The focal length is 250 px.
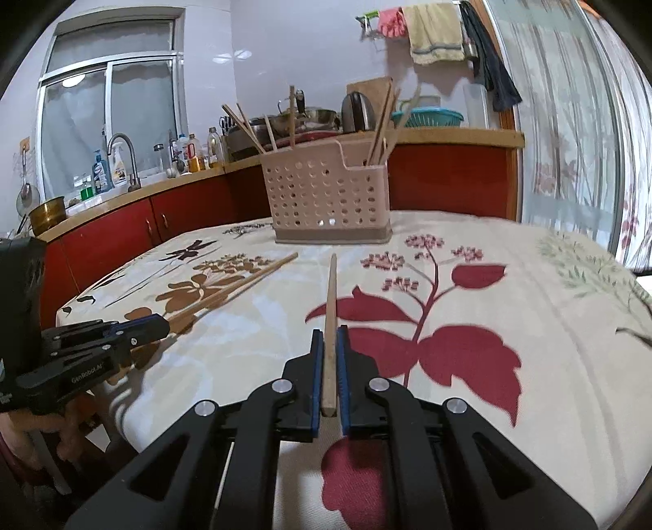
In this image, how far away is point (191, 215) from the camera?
91.5 centimetres

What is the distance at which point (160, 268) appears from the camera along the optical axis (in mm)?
383

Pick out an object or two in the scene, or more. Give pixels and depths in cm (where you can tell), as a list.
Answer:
- counter (448, 135): 47.5 cm
- window (110, 110)

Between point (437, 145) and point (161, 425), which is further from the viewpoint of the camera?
point (437, 145)

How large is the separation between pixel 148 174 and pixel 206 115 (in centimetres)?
57.3

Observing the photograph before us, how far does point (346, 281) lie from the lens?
254 mm

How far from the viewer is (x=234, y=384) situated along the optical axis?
0.469ft

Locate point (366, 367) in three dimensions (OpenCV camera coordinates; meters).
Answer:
(0.014, 0.034, 0.088)

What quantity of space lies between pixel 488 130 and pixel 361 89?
86.3 centimetres

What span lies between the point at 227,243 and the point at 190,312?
0.243 meters

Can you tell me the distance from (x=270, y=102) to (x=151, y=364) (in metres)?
1.710

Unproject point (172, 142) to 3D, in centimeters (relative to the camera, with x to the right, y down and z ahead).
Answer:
(-93.9, -79.8, 113.0)

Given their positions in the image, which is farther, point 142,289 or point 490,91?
point 490,91

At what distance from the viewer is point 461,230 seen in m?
0.351

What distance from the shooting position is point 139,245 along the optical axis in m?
0.740

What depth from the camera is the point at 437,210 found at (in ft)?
1.983

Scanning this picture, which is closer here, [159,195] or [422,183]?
[422,183]

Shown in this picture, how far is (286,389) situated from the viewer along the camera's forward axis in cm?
7.3
